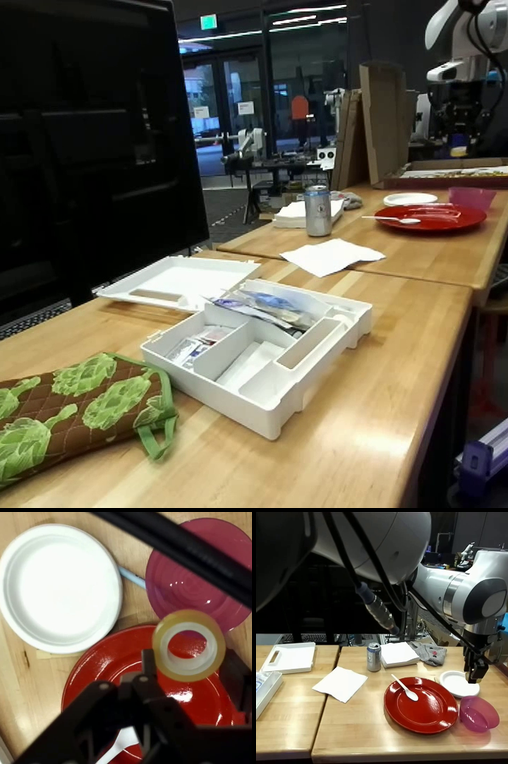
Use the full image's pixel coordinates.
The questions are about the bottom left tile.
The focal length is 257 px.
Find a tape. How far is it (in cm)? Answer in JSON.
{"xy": [189, 668], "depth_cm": 18.0}
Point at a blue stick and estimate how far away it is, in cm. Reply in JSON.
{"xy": [132, 578], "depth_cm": 31.7}
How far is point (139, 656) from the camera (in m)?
0.334
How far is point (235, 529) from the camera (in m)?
0.246
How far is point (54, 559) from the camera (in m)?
0.315
